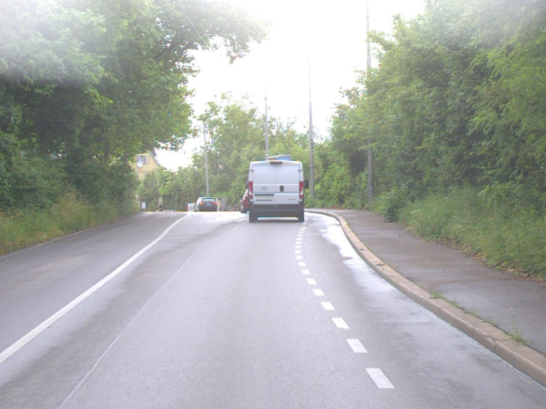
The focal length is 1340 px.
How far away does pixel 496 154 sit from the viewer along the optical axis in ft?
88.7

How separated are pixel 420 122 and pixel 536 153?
12722 mm

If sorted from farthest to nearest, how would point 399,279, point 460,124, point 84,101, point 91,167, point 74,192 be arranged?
1. point 91,167
2. point 74,192
3. point 84,101
4. point 460,124
5. point 399,279

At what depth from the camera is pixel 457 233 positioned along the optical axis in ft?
91.8

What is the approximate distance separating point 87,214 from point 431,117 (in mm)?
18123

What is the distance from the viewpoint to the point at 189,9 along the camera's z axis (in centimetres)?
6370

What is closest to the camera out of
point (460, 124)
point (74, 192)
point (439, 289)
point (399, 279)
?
point (439, 289)

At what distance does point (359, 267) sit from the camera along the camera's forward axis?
909 inches

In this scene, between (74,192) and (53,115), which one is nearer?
(53,115)

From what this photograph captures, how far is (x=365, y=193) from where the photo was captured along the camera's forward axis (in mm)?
73150

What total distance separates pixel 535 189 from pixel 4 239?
13.6m

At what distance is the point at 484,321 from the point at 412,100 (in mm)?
23790

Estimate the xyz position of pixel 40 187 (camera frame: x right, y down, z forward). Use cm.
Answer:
(-671, -49, 3861)

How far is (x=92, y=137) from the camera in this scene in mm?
54248

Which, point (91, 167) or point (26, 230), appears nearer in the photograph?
point (26, 230)

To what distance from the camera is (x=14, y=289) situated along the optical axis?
20365 millimetres

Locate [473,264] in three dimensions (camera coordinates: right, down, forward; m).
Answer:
(3.34, 0.99, 22.41)

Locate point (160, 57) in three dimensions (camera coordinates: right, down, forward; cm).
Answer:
(-508, -660, 6034)

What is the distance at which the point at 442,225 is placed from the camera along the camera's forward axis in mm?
30040

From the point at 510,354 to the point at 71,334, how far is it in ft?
15.1

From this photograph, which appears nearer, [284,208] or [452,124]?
[452,124]

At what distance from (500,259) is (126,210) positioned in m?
39.9

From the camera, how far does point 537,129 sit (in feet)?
71.5
